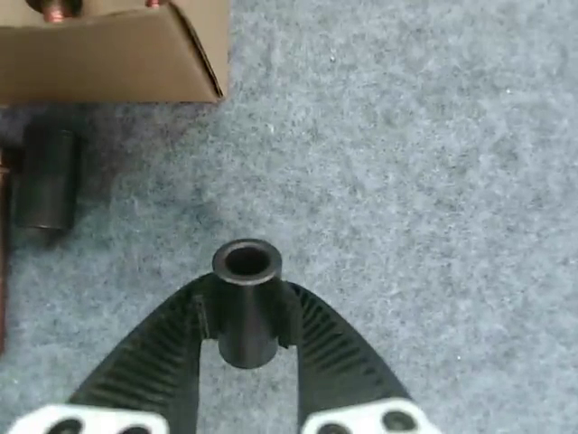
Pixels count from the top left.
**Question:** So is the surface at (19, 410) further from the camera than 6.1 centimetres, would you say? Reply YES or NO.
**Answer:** YES

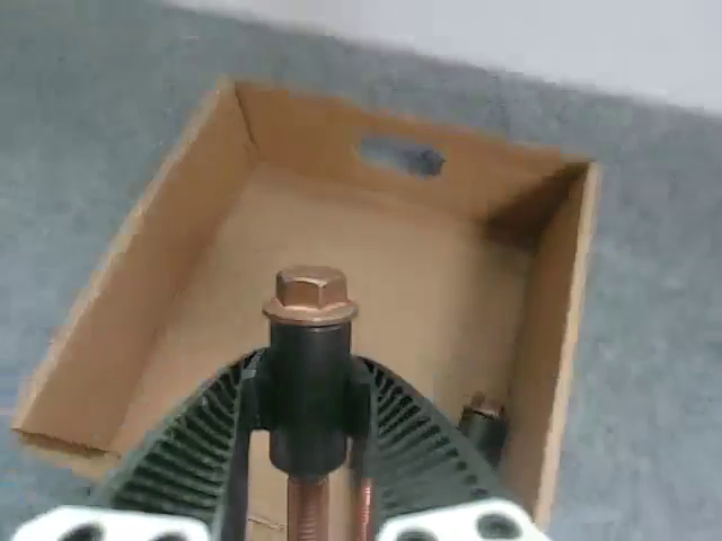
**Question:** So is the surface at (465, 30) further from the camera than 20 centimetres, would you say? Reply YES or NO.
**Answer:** YES

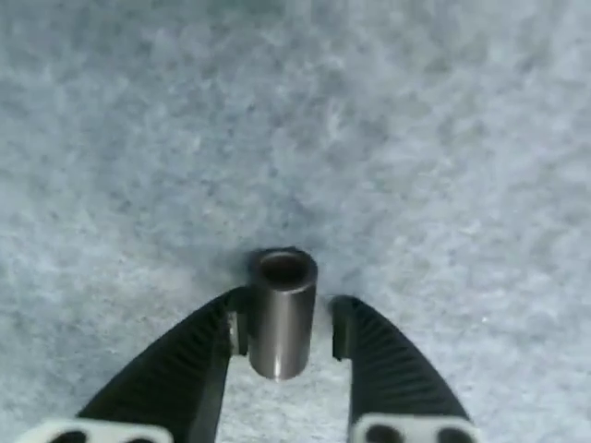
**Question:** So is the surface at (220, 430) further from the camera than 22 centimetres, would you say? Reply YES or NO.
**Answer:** NO

